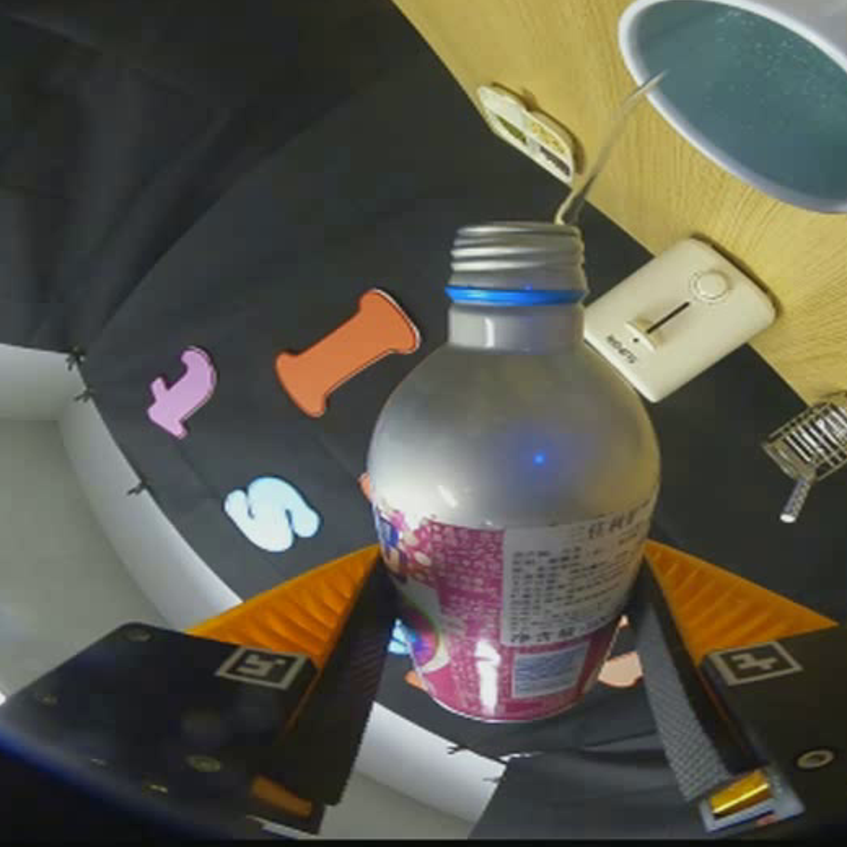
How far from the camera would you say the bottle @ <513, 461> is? 97 mm
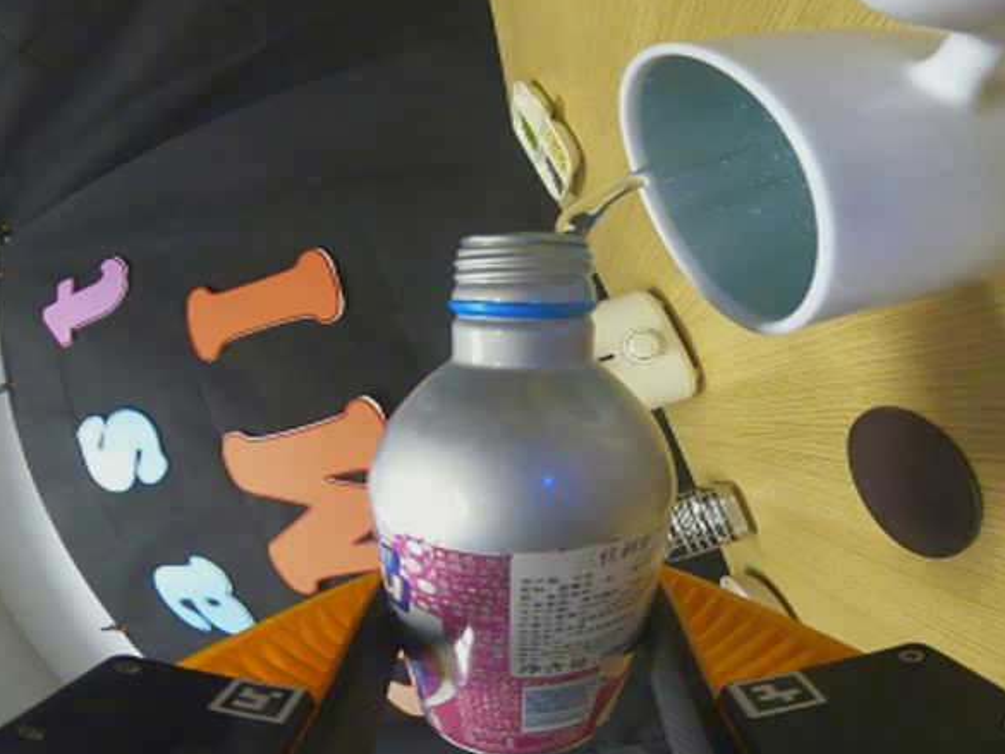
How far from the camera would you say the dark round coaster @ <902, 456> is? 235 mm
